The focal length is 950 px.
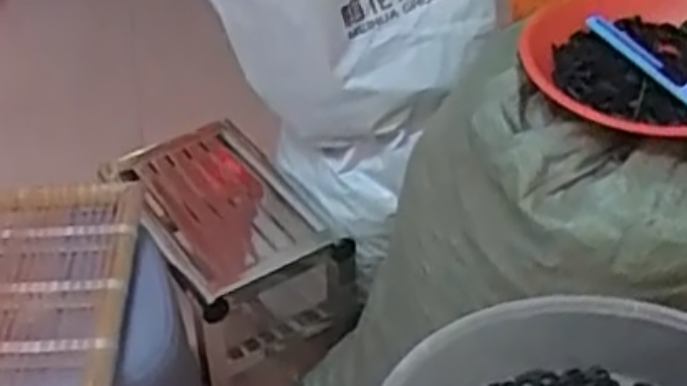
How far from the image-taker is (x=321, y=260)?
1107 millimetres

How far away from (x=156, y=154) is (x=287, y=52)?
253 mm

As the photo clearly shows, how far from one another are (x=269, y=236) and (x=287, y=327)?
0.471 ft

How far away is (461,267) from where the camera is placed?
2.551 ft

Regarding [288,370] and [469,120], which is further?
[288,370]

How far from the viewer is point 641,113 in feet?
2.485

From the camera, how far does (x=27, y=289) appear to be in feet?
2.868

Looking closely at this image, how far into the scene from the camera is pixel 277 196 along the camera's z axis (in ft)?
4.030

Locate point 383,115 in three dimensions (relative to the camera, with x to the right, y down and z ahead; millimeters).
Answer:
(43, -85, 1049)

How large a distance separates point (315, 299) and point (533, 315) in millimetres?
661

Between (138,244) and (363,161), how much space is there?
0.290m

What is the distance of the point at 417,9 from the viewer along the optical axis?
3.406ft

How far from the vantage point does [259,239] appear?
1.242 metres

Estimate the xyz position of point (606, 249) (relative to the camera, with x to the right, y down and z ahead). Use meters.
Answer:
(0.184, 0.039, 0.698)

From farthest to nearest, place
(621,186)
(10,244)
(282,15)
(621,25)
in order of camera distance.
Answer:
(282,15) → (10,244) → (621,25) → (621,186)

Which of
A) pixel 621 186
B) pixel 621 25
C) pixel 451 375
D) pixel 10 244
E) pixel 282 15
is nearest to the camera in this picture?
pixel 451 375

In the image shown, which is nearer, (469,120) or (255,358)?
(469,120)

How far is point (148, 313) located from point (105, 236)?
0.099 metres

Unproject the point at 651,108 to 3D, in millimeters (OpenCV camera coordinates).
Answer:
(234, -65, 755)

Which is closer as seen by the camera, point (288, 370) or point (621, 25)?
point (621, 25)

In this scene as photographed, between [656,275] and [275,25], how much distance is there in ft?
1.804

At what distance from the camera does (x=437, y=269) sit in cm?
83.2

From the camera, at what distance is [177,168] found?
4.036 feet
